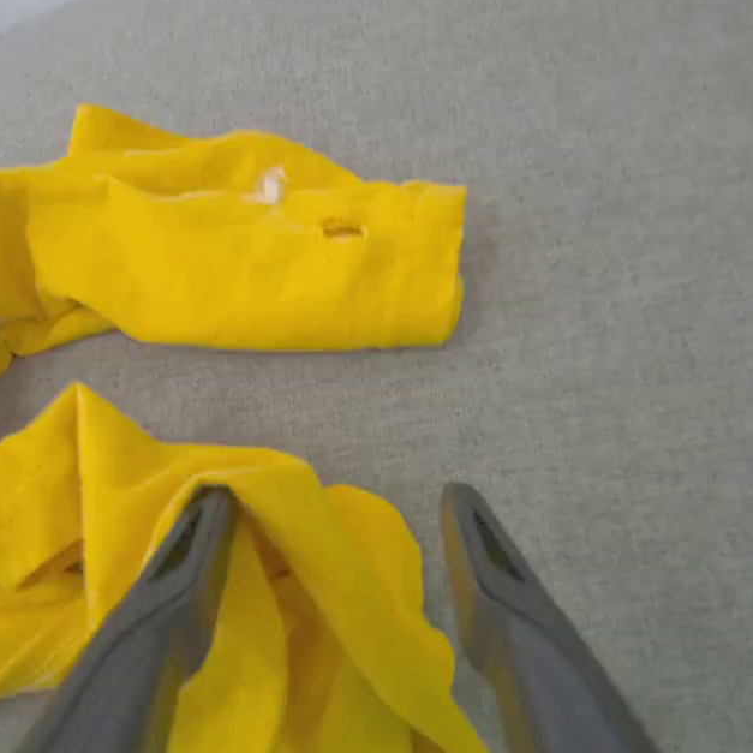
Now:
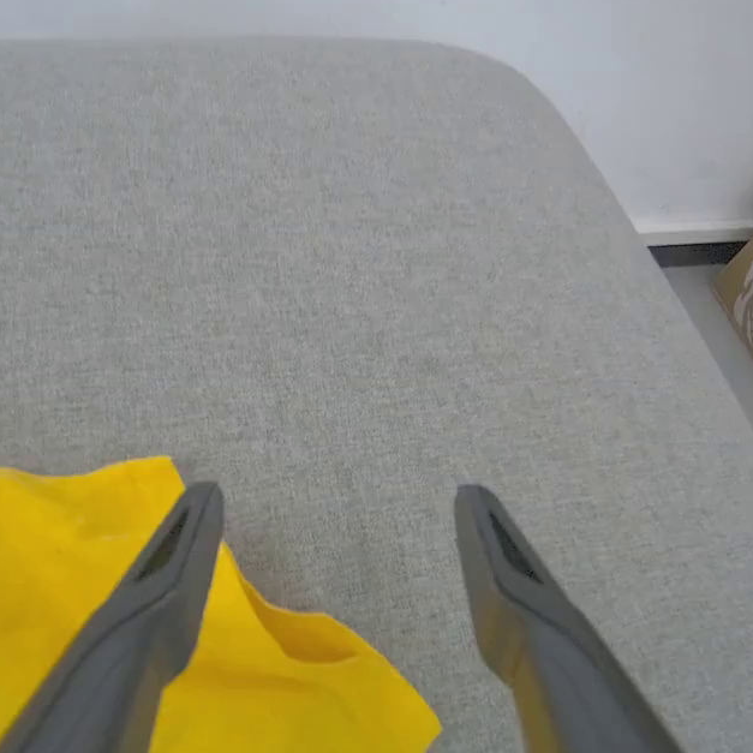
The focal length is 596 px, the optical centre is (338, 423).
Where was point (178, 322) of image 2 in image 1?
[631, 79]
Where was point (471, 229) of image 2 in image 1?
out of view
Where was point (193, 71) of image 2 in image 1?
out of view
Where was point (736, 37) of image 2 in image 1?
out of view
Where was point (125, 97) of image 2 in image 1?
out of view
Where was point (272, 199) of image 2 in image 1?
out of view
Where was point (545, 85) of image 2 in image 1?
out of view
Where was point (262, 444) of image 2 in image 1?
out of view
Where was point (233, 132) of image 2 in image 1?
out of view
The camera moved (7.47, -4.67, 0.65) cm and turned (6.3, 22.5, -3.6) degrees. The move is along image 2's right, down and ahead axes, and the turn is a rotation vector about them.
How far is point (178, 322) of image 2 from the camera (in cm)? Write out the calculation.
Same point in image 1: (631, 79)
Lens distortion: too large to triangulate
Depth by eye ≈ 20.8 cm
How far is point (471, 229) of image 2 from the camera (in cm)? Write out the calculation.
Same point in image 1: out of view, so can't triangulate
Depth by eye ≈ 26.1 cm
